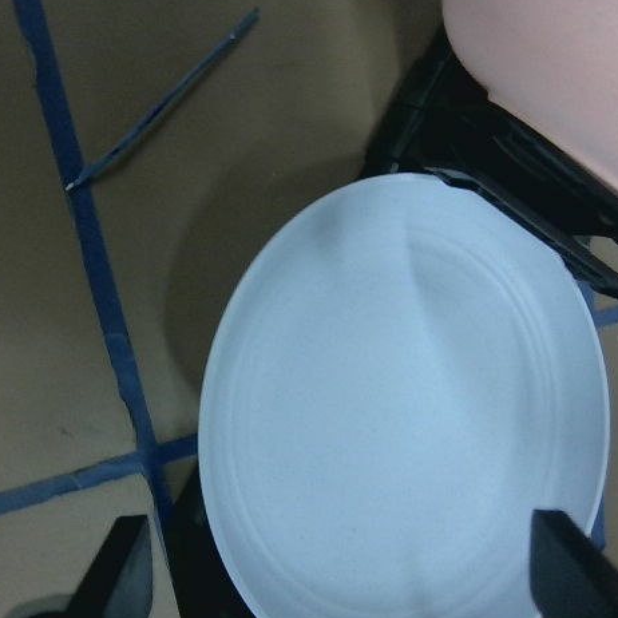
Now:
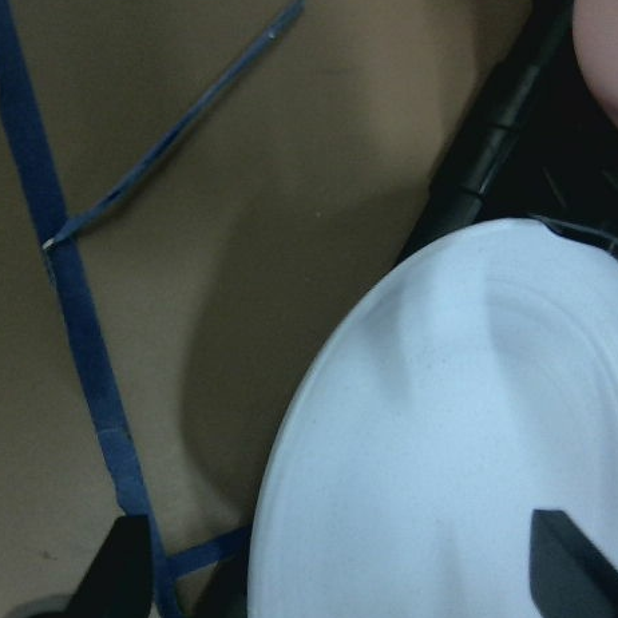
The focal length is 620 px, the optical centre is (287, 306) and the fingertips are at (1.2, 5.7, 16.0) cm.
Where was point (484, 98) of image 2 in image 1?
[405, 86]
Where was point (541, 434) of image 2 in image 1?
[457, 357]
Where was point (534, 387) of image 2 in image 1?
[450, 317]
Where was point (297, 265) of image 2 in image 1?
[258, 213]
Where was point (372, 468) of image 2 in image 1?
[303, 364]
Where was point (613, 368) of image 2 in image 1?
[523, 309]
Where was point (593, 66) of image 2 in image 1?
[457, 52]
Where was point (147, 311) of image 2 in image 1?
[143, 242]
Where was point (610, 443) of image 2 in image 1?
[524, 373]
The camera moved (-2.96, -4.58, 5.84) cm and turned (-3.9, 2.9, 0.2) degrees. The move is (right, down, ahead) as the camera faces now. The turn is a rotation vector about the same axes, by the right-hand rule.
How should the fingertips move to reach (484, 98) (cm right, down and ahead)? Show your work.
Same point in image 1: (405, 86)
Lens distortion: small
Without the rotation = (405, 86) rotated by (3.9, -2.9, -0.2) degrees = (375, 39)
Disparity in x = 375 - 484 = -109 px
Pixels from centre = 375 - 287 = 88 px
Depth = (focal length × move right - pixels from centre × move ahead) / disparity = (620 × (-2.96) - 88 × 5.84) / (-109) = (-1835.2 - 513.92) / (-109) = -2349.12 / (-109) = 21.6 cm
Right of the camera = (x - centre x) × depth / focal length = (484 - 287) × 21.6 / 620 = 6.9 cm
Down from the camera = (y - centre y) × depth / focal length = (98 - 306) × 21.6 / 620 = -7.2 cm
Offset = (right, down, depth) - fingertips = (6.9, -7.2, 21.6) - (1.2, 5.7, 16.0) = (5.7, -12.9, 5.6) cm
Between the fingers? no
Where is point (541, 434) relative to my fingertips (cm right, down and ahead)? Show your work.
Same point in image 1: (457, 357)
Lens distortion: small
Without the rotation = (457, 357) rotated by (3.9, -2.9, -0.2) degrees = (423, 314)
Disparity in y = 314 - 434 = -120 px
Pixels from centre = 314 - 306 = 8 px
Depth = (focal length × move down - pixels from centre × move ahead) / disparity = (620 × (-4.58) - 8 × 5.84) / (-120) = (-2839.6 - 46.72) / (-120) = -2886.32 / (-120) = 24.1 cm
Right of the camera = (x - centre x) × depth / focal length = (541 - 287) × 24.1 / 620 = 9.9 cm
Down from the camera = (y - centre y) × depth / focal length = (434 - 306) × 24.1 / 620 = 5.0 cm
Offset = (right, down, depth) - fingertips = (9.9, 5.0, 24.1) - (1.2, 5.7, 16.0) = (8.7, -0.7, 8.1) cm
Between the fingers? no
